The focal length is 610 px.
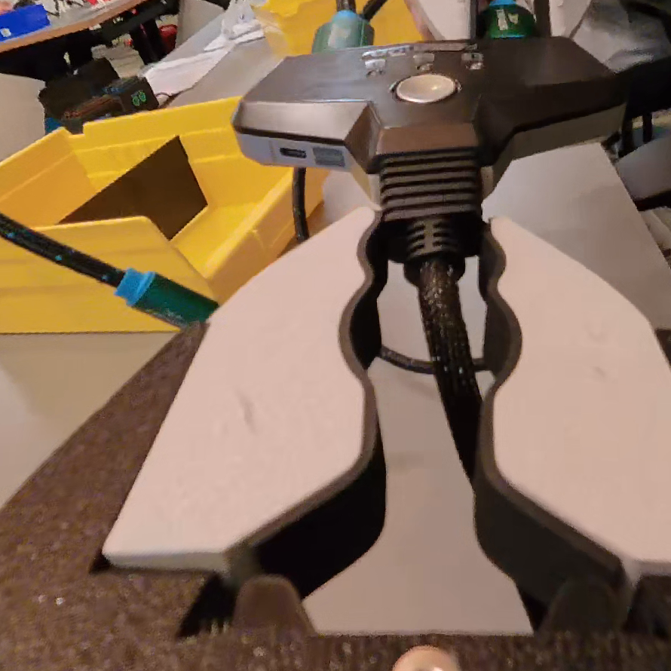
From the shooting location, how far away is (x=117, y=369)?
45.5 centimetres

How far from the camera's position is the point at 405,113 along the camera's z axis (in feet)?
0.45

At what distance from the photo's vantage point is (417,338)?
14.53 inches

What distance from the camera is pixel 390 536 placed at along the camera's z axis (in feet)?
0.91

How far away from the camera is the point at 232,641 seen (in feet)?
0.19

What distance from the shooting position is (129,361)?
0.46 meters

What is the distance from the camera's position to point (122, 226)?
39.3cm

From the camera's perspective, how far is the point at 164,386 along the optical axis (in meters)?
0.09

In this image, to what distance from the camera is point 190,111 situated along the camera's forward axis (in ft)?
1.87
